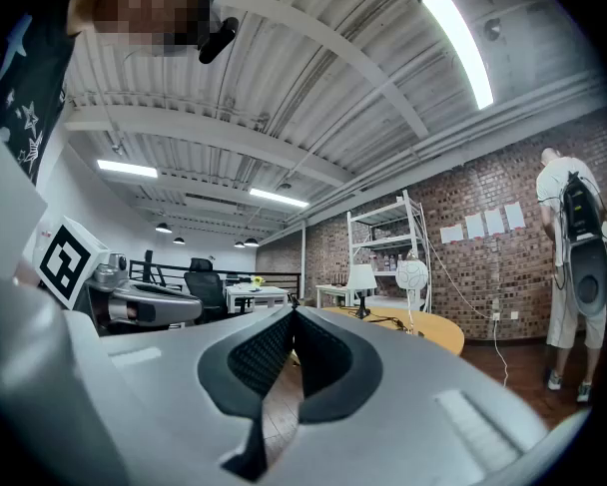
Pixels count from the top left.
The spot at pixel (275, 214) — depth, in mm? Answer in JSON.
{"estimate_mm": 4246}
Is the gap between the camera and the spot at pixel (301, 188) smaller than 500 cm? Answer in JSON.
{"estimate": true}
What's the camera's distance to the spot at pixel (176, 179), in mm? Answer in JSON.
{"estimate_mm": 2346}
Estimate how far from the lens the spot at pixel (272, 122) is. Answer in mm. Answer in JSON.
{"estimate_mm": 1518}
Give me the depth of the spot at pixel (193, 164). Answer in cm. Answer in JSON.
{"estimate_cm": 210.3}
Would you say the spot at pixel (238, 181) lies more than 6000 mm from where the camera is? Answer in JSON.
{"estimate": false}
